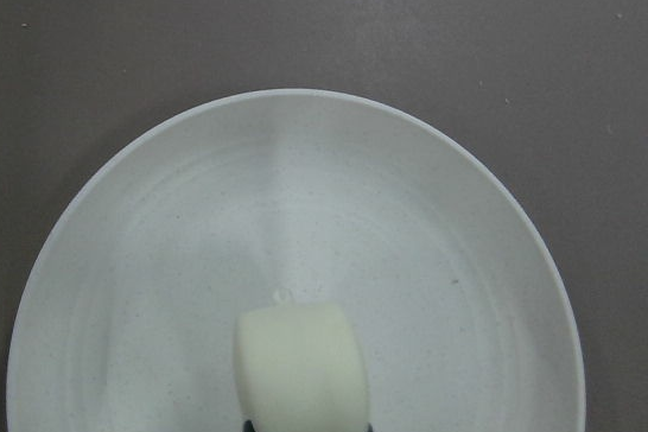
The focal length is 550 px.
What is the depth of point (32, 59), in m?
0.239
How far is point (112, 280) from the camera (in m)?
0.205
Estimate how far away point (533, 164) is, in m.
0.254
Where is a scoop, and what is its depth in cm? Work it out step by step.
Pixel: (298, 357)
Endpoints: (236, 379), (364, 369)
Span in pixels = √((364 − 236)² + (379 − 369)²) = 128 px
Real span ≈ 3.0 cm
Distance = focal length × real span ÷ span in pixels = 550 × 3.0 ÷ 128 = 12.9 cm
